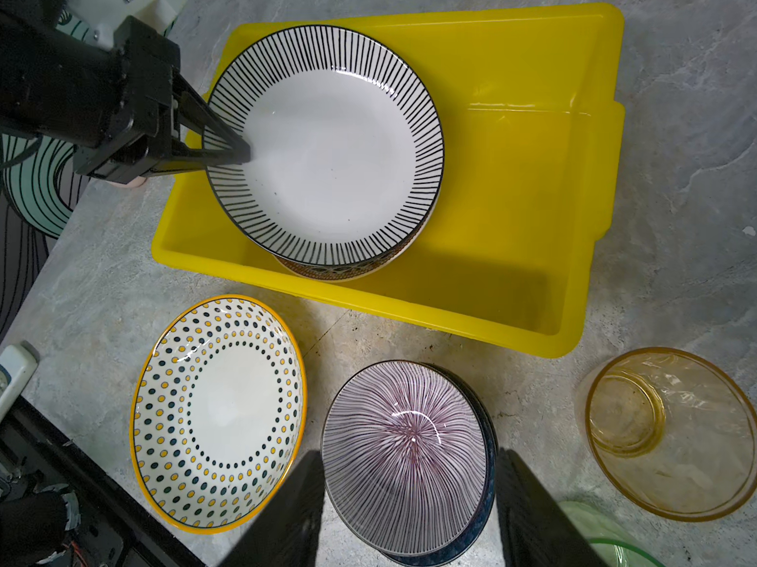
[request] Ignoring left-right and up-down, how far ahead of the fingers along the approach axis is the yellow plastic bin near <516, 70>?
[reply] 28.2 centimeters
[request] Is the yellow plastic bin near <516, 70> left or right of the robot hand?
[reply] right
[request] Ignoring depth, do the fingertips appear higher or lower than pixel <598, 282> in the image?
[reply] lower
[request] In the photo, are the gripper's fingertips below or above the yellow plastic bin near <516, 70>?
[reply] below
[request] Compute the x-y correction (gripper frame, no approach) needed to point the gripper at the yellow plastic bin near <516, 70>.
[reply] 10.2 centimeters to the right; 11.2 centimeters up
